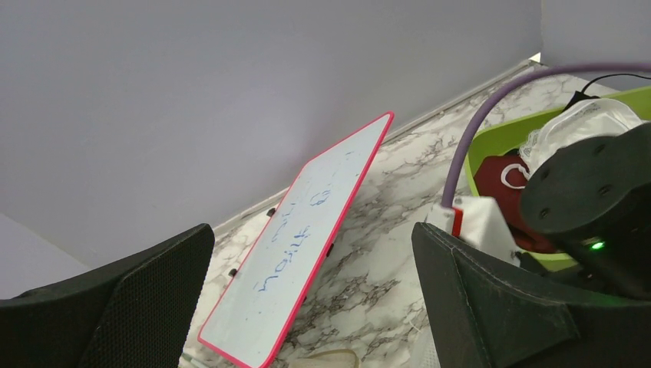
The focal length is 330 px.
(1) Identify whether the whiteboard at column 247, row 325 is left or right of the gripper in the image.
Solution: Left
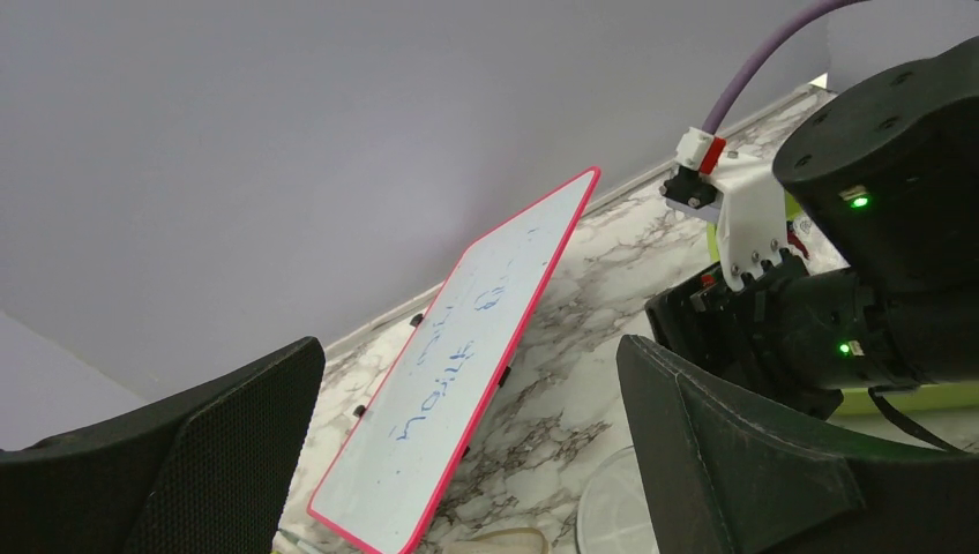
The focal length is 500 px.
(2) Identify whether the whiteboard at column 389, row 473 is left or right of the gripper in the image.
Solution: Left
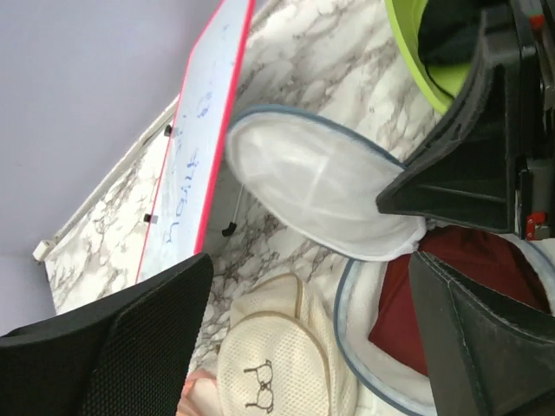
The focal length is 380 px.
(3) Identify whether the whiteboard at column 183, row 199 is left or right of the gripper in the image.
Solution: Left
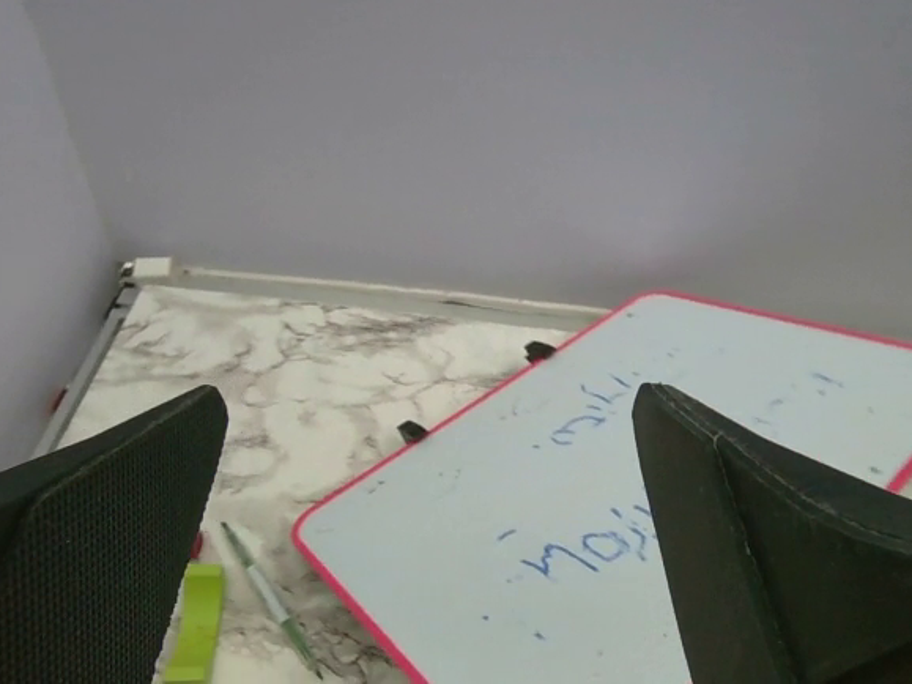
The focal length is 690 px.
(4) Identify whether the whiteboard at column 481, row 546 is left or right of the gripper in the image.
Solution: Right
